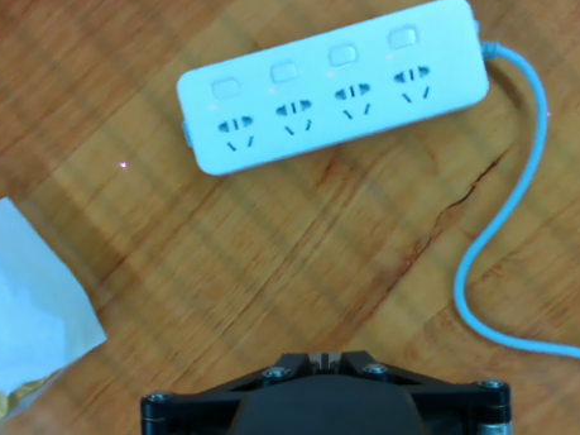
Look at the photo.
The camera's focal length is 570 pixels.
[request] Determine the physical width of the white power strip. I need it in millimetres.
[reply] My estimate is 74mm.
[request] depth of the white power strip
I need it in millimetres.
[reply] That's 396mm.
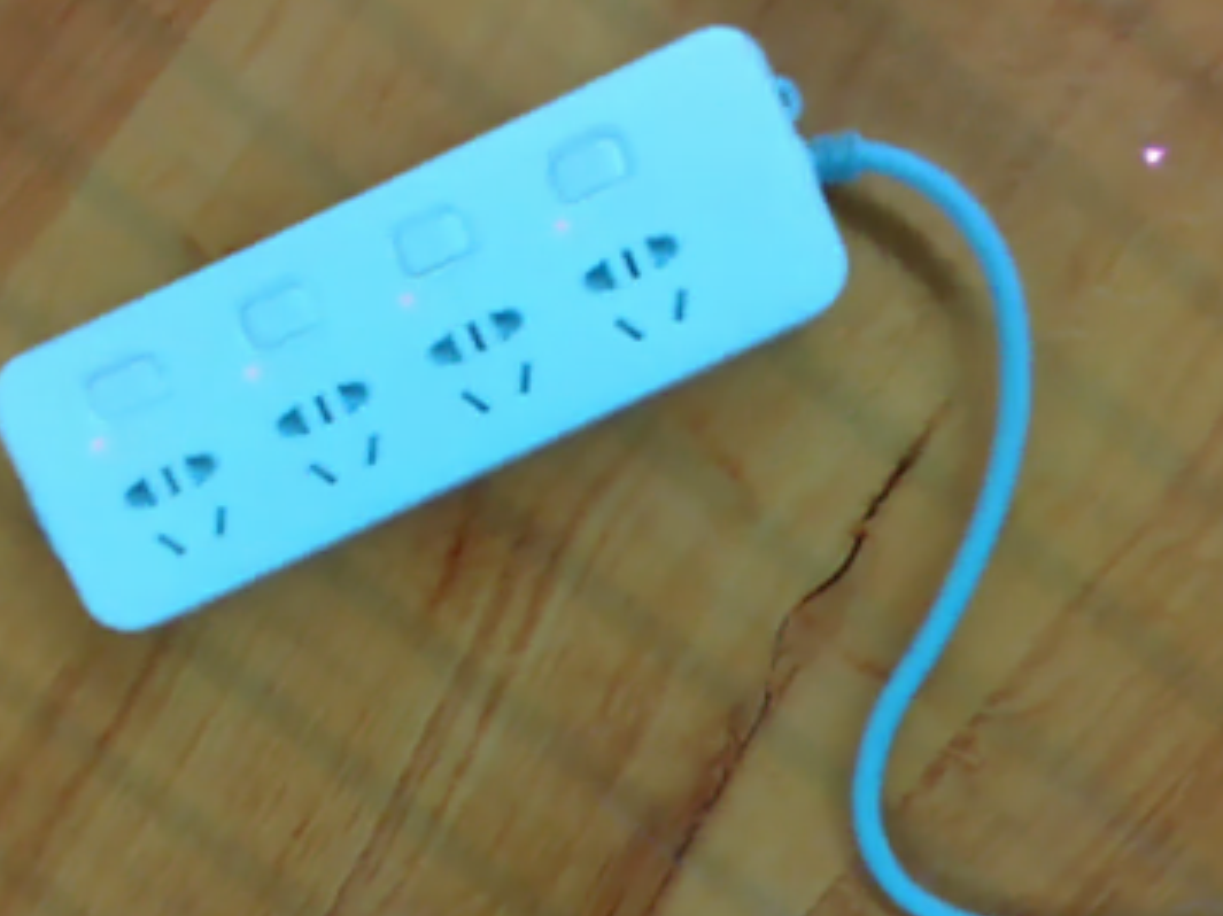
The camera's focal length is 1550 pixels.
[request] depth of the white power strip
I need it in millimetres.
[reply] That's 386mm.
